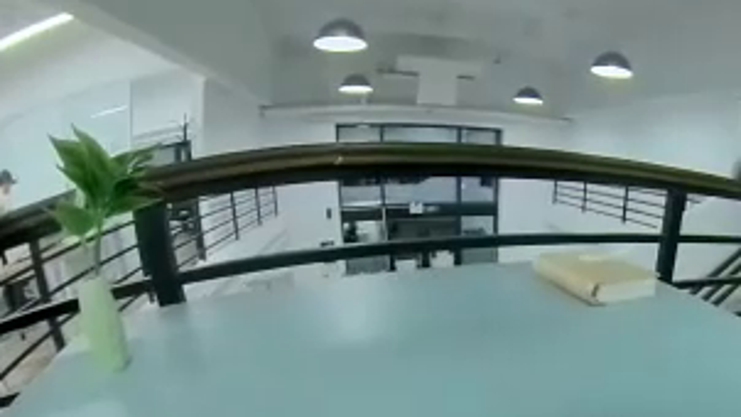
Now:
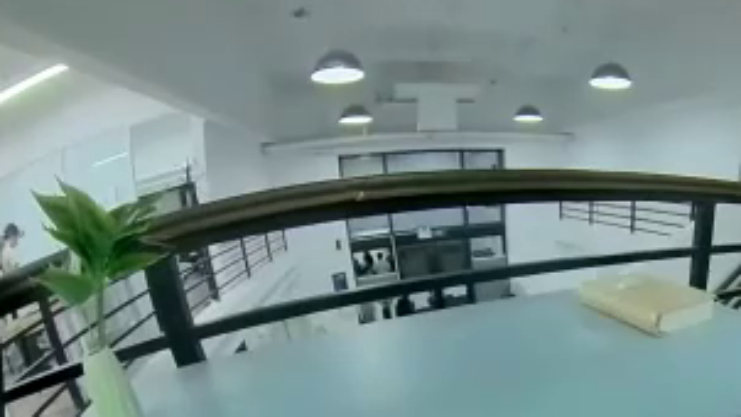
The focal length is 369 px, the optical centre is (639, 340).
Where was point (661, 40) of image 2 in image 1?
[666, 33]
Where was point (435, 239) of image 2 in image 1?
[427, 214]
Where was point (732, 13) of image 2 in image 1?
[738, 12]
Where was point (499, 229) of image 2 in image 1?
[491, 209]
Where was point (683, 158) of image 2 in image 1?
[678, 151]
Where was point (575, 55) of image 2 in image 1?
[578, 42]
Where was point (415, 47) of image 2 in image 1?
[421, 21]
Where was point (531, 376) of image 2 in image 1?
[465, 328]
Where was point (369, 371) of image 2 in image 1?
[326, 315]
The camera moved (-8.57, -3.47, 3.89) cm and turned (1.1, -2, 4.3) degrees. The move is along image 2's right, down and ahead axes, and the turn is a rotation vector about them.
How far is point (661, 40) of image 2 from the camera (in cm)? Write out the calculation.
In image 1: (666, 33)
Lens distortion: too large to triangulate
Estimated depth ≈ 401.9 cm
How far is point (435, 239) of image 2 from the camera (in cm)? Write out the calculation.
In image 1: (427, 214)
Lens distortion: too large to triangulate
Estimated depth ≈ 636.4 cm
